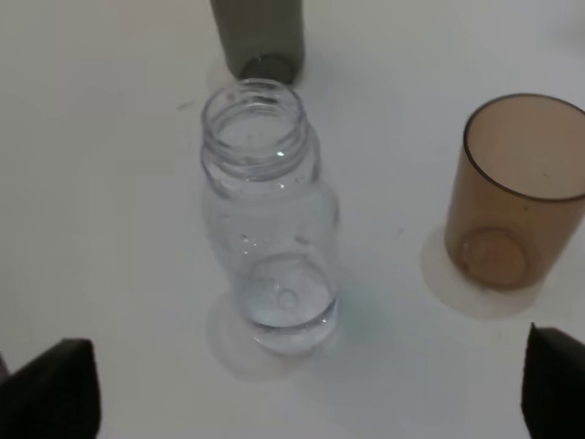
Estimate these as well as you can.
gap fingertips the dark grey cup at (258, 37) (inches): 13.0
